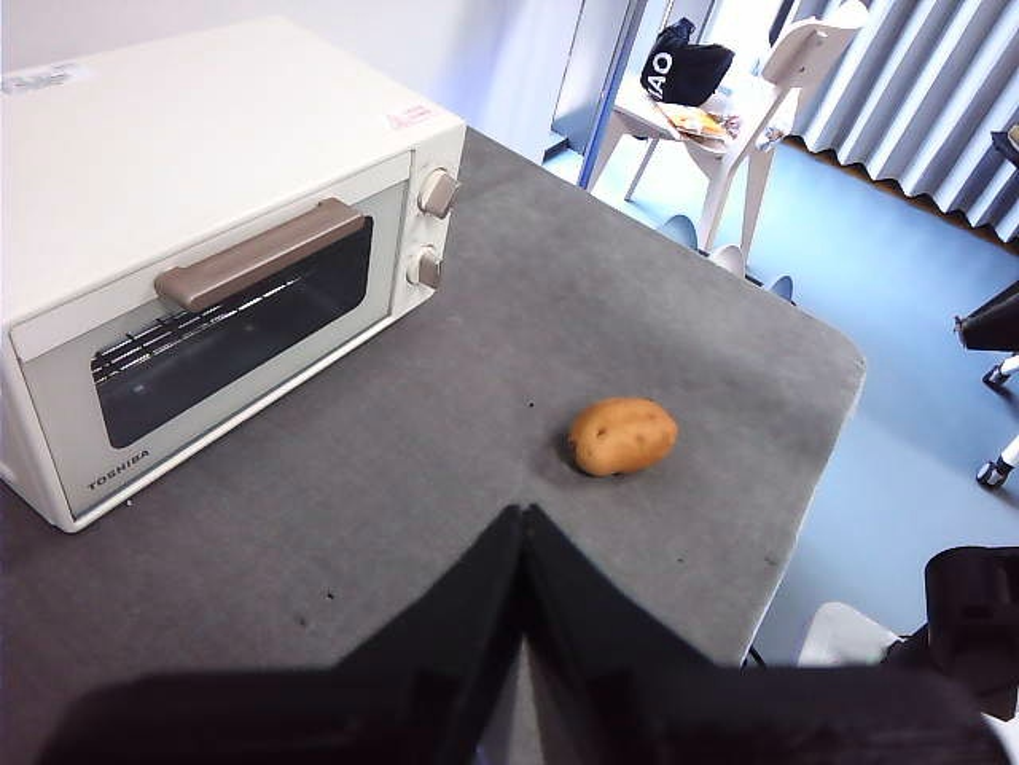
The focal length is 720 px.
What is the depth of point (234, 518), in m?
0.508
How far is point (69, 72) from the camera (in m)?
0.474
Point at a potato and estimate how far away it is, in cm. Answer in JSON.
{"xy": [621, 434], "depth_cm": 58.0}
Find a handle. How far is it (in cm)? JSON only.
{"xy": [196, 286], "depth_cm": 38.8}
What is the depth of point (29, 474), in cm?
41.6
